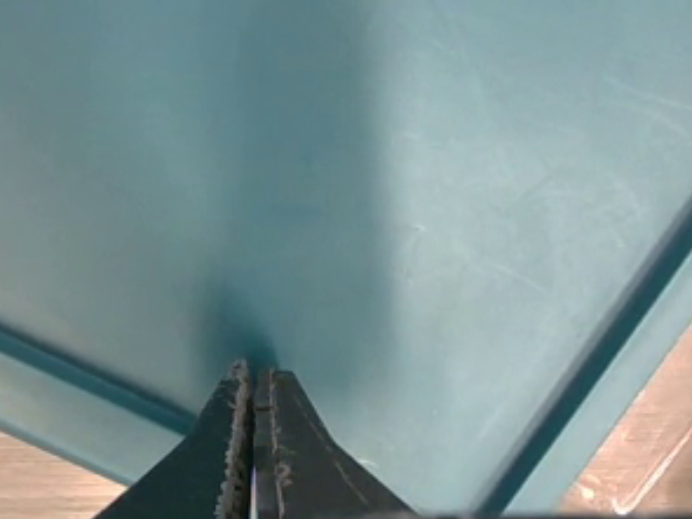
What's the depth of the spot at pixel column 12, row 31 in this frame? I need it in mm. Close to 130 mm.
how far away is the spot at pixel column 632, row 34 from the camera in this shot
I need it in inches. Depth: 5.6 in.
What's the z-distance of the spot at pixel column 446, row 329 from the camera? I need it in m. Depth: 0.154 m.
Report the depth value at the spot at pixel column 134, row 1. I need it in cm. 13.1 cm, roughly.
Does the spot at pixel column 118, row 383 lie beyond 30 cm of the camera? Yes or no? No
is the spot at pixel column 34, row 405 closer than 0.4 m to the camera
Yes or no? Yes
